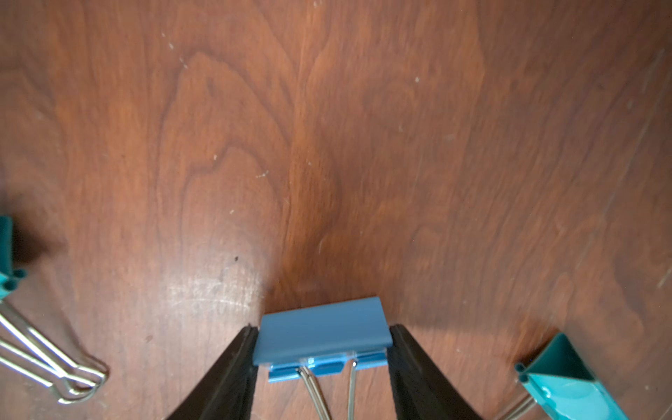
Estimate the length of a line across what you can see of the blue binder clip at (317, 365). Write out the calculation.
Physical size ≈ 4.4 cm
Edge pixels: (269, 373), (386, 354)
Apparent size = √((386 − 269)² + (373 − 354)²) = 119 px
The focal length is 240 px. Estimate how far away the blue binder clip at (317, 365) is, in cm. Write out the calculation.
Distance from the camera = focal length × physical size ÷ apparent size = 240 × 4.4 ÷ 119 = 8.9 cm
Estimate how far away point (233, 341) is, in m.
0.083
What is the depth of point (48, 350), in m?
0.105
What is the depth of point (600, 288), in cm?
10.2
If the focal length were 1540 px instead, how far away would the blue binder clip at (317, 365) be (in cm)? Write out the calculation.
Distance from the camera = focal length × physical size ÷ apparent size = 1540 × 4.4 ÷ 119 = 56.9 cm
